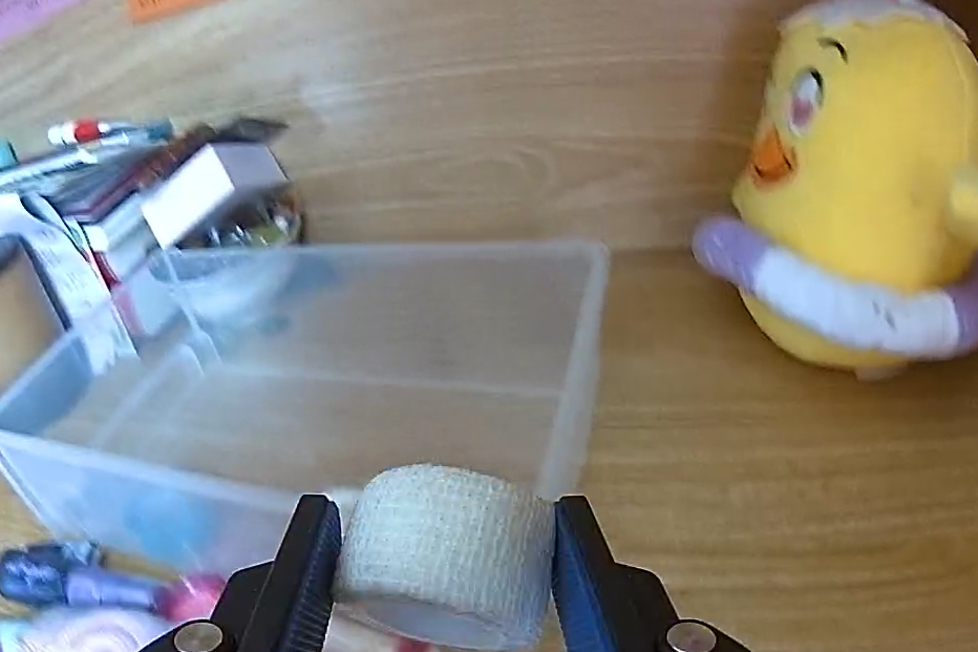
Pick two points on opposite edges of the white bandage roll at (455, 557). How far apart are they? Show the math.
Actual span ≈ 3.5 cm
Opposite edges: (346, 535), (549, 577)
Span in pixels = √((549 − 346)² + (577 − 535)²) = 207 px
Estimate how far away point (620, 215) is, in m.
0.400
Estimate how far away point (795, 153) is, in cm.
23.5
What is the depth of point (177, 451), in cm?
33.0
